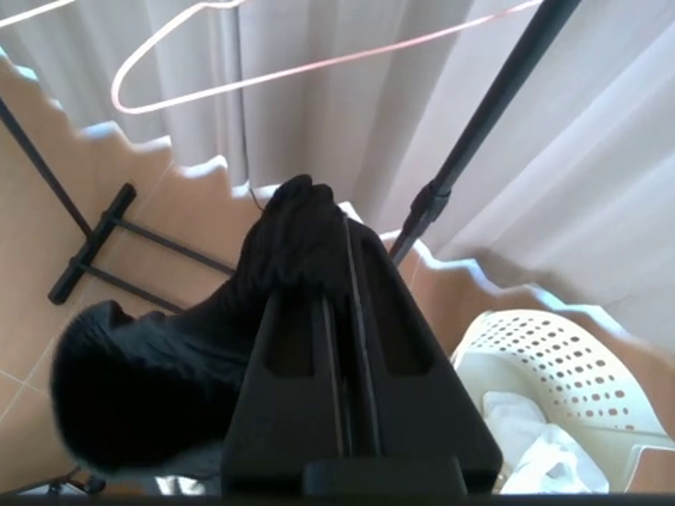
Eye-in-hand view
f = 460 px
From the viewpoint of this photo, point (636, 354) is 135.9 centimeters away.
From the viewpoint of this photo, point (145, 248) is 126.8 centimeters away.
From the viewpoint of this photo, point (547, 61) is 74.7 centimeters away.
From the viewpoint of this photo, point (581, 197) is 96.3 centimeters away.
